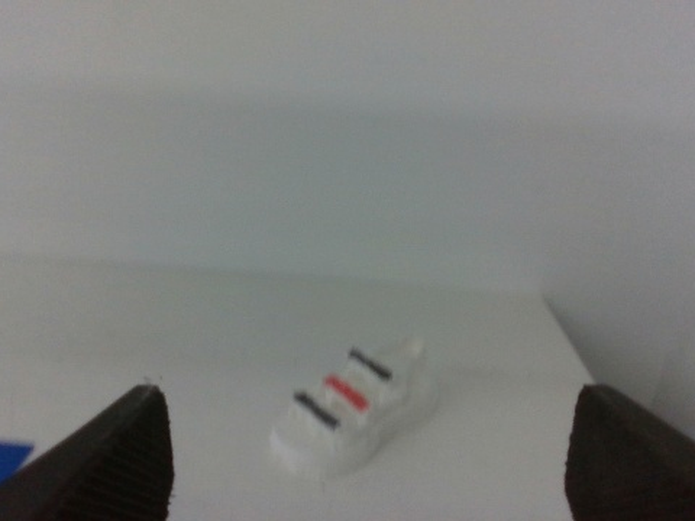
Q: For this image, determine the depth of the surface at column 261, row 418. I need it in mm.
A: It's 435mm away.
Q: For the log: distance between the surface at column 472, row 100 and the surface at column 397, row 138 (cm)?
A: Somewhere around 7cm.
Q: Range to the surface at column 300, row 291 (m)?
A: Estimated at 0.63m.
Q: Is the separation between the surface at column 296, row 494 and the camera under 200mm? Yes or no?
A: No
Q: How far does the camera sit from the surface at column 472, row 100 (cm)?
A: 60cm or so.
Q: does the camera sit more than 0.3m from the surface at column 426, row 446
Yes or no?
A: Yes
